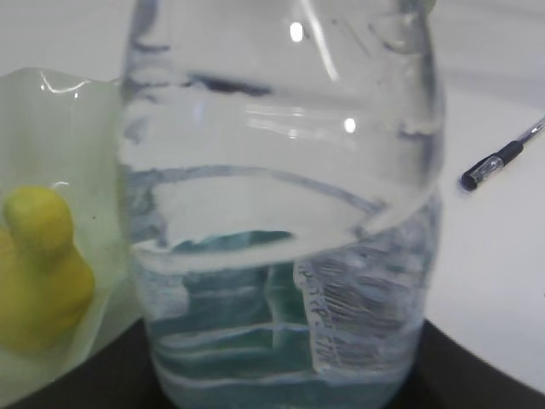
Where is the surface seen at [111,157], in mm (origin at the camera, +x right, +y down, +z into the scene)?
(-97, -20, 251)

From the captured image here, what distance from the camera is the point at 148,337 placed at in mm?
82

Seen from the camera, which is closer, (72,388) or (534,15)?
(72,388)

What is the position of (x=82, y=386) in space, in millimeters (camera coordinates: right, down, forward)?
(-30, 30, 66)

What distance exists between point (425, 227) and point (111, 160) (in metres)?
0.188

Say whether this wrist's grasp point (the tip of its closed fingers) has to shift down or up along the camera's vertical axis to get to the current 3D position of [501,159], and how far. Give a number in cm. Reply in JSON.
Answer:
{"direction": "up", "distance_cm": 5.3}

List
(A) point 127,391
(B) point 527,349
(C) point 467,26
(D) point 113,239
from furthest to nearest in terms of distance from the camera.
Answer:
(C) point 467,26 > (D) point 113,239 > (B) point 527,349 > (A) point 127,391

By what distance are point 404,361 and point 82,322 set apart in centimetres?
11.3

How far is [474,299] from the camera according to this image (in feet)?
0.676

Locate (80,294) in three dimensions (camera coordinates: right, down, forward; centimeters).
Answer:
(-6.5, 3.5, 14.1)

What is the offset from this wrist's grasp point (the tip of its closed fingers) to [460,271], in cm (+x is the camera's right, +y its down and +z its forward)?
(9.5, 1.0, 9.9)

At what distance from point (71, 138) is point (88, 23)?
296 millimetres

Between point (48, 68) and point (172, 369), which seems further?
point (48, 68)

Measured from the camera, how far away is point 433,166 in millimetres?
290

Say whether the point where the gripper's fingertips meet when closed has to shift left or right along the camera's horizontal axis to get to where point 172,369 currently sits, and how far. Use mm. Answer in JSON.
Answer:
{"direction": "left", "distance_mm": 23}

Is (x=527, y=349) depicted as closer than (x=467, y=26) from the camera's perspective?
Yes

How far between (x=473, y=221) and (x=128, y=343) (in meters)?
0.224

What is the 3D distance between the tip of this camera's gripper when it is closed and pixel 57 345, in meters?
0.086

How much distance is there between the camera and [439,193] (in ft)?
0.876

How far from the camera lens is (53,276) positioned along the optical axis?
130 mm

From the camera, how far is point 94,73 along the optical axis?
1.269ft

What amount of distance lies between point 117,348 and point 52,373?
0.346 ft

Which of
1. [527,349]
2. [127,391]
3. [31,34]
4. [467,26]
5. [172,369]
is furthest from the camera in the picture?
[467,26]

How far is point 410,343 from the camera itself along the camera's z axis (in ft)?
0.268

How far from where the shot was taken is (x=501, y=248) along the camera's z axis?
232 mm

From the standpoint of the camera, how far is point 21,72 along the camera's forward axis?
251mm
